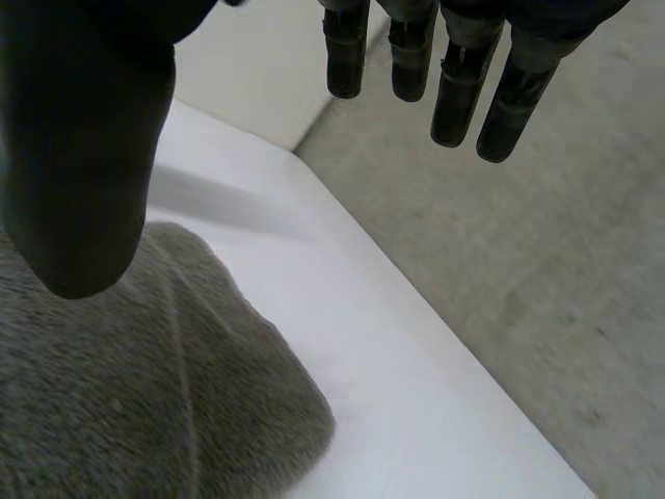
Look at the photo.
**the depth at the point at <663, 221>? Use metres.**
Roughly 0.560m.

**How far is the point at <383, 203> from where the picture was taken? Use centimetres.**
The depth is 83.7cm.

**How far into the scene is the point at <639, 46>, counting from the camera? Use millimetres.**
Around 604mm.

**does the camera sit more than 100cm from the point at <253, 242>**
no

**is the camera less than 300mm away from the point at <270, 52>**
no

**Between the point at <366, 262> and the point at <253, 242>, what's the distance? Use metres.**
Around 0.263m.

